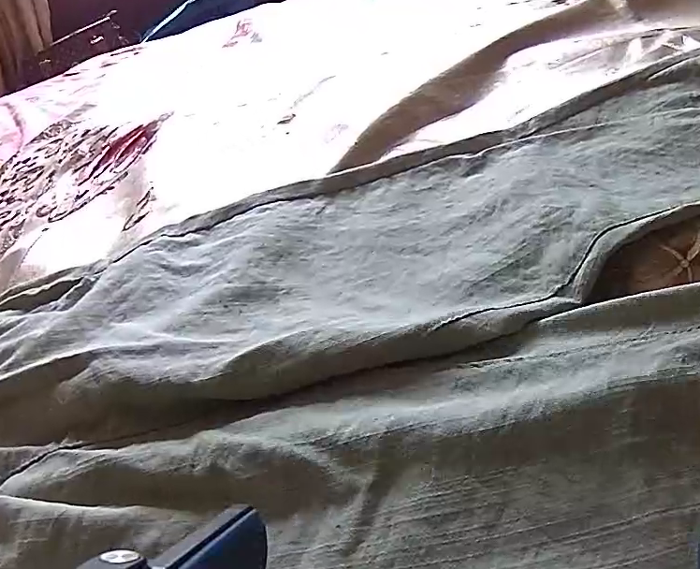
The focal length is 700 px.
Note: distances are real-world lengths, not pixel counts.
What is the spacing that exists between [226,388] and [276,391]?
0.018m

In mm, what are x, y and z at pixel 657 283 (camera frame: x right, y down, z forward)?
(115, -2, 246)

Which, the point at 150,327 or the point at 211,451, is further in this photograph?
the point at 150,327

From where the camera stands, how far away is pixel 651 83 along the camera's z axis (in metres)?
0.386

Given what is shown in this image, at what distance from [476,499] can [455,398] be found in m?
0.043

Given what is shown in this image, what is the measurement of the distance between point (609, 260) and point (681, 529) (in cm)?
12.7

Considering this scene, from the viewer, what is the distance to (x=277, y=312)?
301 mm

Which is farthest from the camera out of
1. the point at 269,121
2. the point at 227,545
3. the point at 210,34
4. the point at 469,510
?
the point at 210,34

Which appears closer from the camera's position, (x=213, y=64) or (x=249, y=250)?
(x=249, y=250)

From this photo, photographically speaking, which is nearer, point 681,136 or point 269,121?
point 681,136

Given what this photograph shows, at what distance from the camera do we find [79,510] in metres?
0.217

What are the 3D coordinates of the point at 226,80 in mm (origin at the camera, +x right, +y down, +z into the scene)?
(-134, -213, 704)

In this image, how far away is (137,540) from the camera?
21.0 cm

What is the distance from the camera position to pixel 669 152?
319mm

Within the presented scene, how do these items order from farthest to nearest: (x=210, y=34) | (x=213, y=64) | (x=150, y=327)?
(x=210, y=34) > (x=213, y=64) > (x=150, y=327)

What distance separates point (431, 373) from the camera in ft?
0.779

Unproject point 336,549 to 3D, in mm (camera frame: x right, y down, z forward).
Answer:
(-6, 76, 191)

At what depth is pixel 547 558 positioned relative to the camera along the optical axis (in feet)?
0.549

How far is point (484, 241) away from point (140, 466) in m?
0.175

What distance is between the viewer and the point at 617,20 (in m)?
0.515

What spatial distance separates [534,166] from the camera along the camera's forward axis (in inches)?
13.40

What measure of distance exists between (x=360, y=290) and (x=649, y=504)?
0.548 ft

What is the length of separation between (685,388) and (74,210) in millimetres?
493
